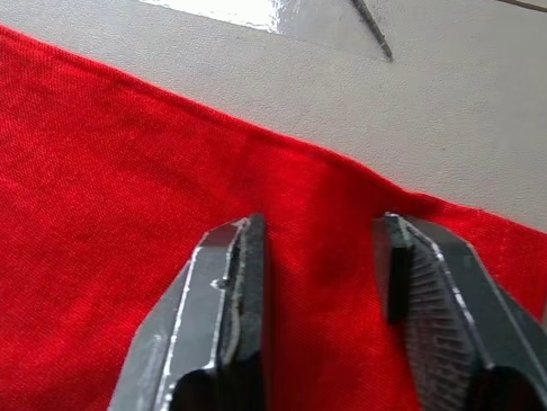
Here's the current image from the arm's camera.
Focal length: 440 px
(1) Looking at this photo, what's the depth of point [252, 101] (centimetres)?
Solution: about 11.5 cm
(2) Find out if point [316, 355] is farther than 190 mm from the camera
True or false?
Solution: false
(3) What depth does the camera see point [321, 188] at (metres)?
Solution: about 0.103 m
